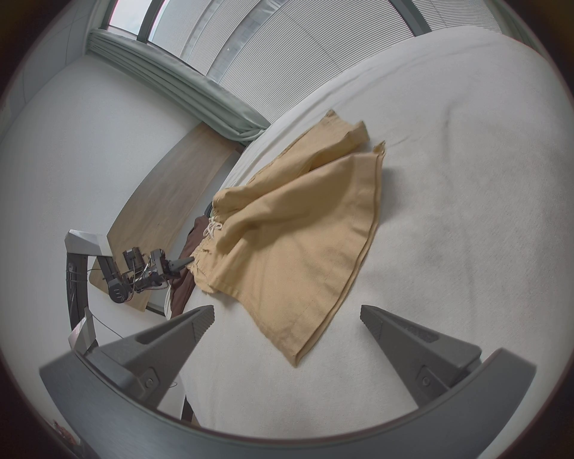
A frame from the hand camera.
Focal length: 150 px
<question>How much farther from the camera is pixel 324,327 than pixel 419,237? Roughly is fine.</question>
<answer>2 centimetres.</answer>
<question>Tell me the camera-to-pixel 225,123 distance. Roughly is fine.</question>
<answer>105 centimetres.</answer>
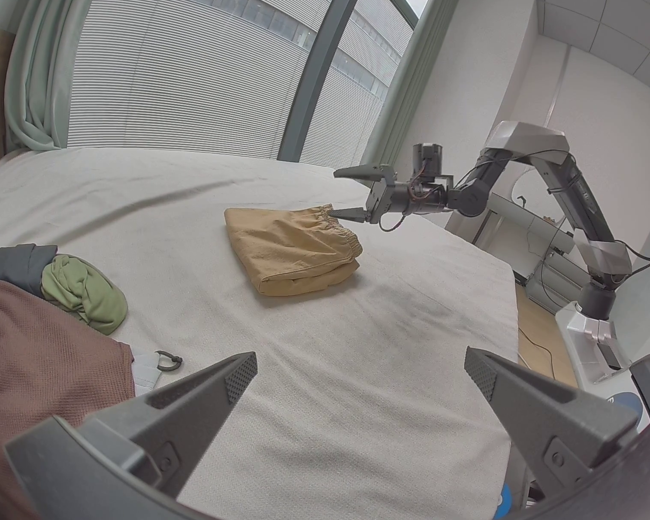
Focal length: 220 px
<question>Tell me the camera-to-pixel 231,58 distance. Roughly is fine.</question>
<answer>88 centimetres.</answer>
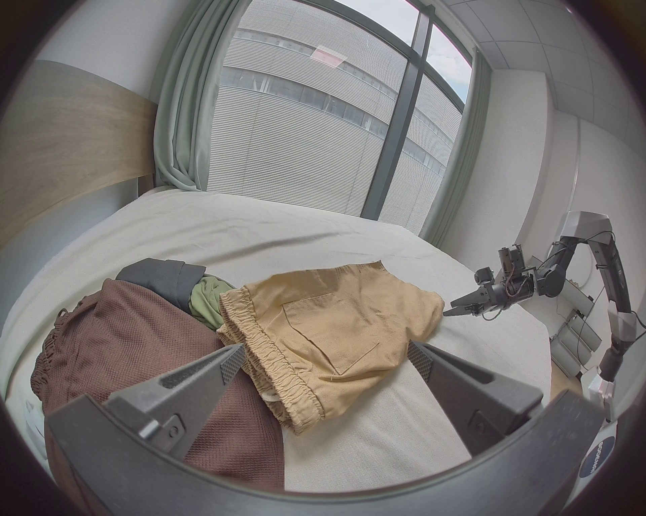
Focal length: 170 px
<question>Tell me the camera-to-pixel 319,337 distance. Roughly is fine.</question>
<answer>21 centimetres.</answer>
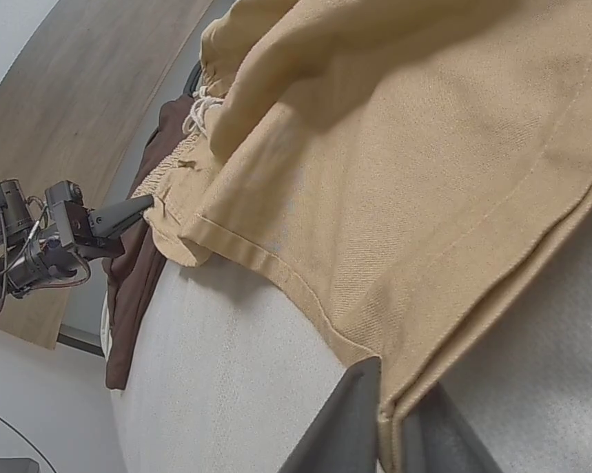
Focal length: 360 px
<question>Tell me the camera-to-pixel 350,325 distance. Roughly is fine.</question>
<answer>12 centimetres.</answer>
